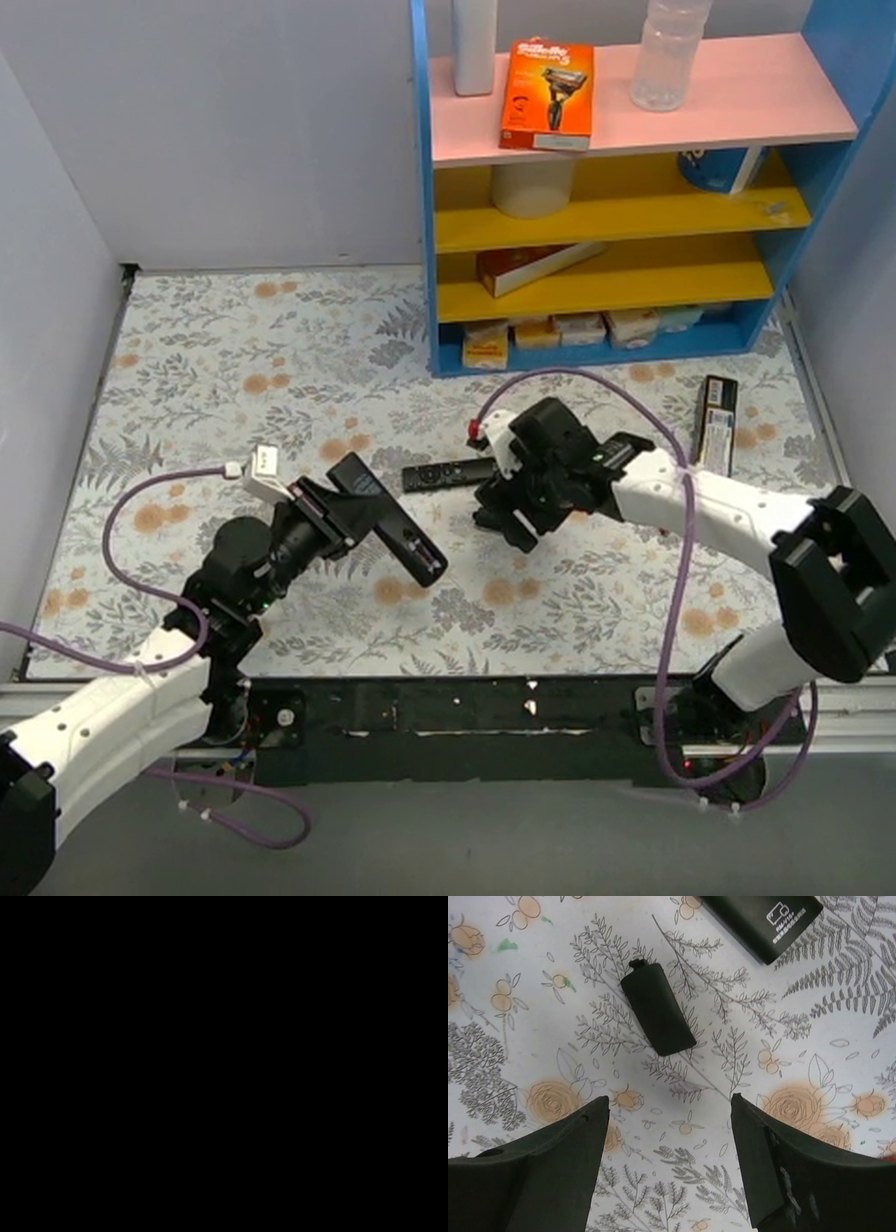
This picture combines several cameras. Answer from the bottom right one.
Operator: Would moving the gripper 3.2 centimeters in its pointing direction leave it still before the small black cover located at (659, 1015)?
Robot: yes
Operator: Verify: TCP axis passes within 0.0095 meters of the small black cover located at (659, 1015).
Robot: no
